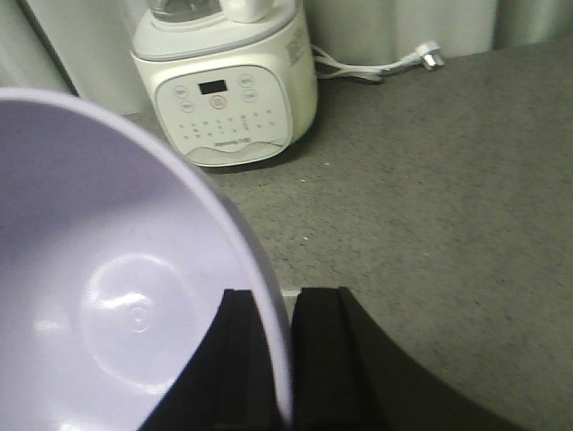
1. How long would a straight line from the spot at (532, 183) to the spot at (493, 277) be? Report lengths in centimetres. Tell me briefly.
Approximately 12.9 centimeters.
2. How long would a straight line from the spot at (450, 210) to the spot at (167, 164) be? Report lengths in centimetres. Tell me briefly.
Approximately 42.4 centimeters.
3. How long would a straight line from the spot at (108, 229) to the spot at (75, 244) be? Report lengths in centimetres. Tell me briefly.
Approximately 1.4 centimeters.
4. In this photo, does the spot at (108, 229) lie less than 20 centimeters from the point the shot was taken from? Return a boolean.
true
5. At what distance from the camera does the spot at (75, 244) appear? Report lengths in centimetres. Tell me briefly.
The depth is 15.9 centimeters.
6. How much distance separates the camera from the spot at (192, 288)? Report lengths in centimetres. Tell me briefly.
Somewhere near 15.3 centimeters.
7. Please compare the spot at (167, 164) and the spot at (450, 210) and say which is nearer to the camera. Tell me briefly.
I'd say the spot at (167, 164).
